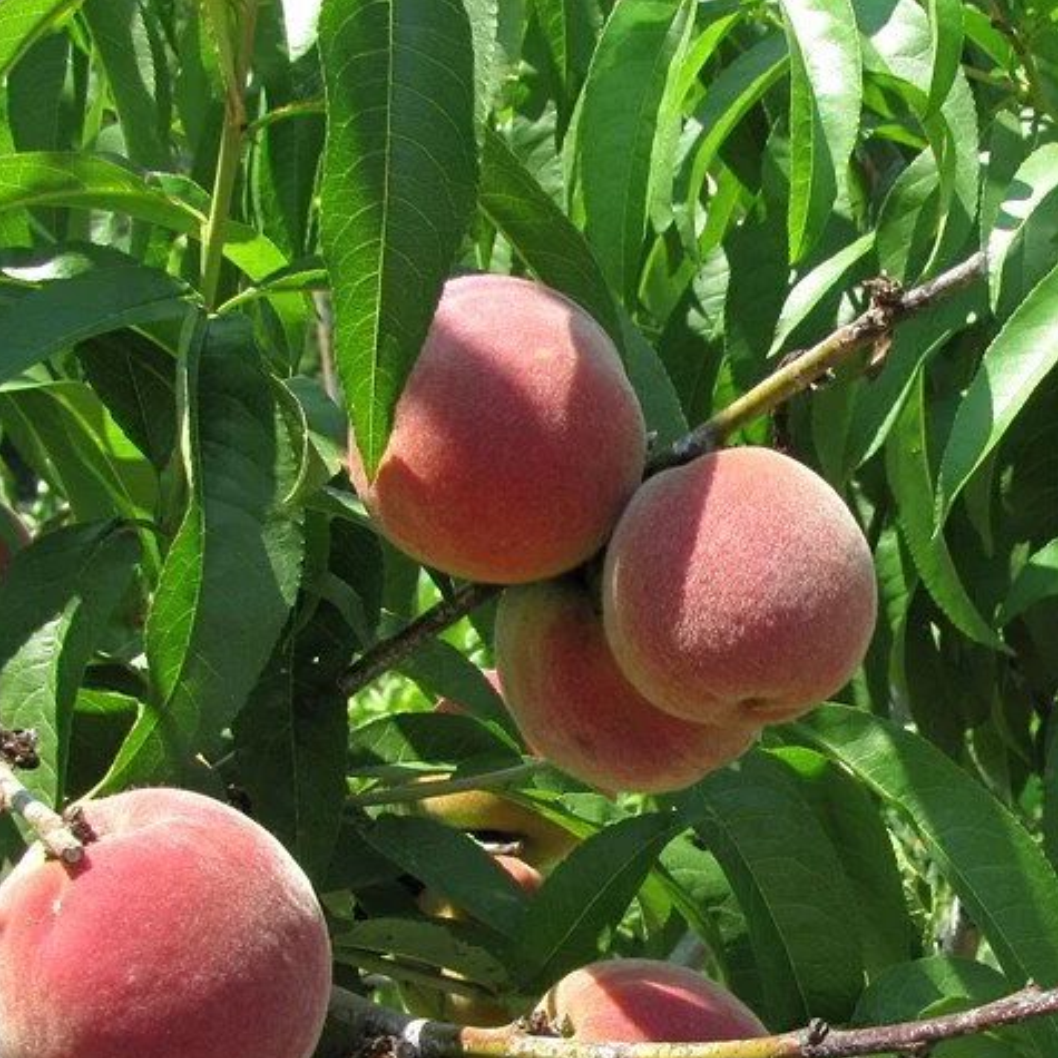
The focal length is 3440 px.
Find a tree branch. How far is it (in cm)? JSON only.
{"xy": [827, 353], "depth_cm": 76.4}
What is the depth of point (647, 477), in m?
0.814
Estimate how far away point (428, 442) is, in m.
0.760
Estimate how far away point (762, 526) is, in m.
0.784
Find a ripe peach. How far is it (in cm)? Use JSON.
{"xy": [157, 972], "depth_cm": 72.7}
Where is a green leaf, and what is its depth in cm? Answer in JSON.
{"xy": [390, 141], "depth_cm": 65.6}
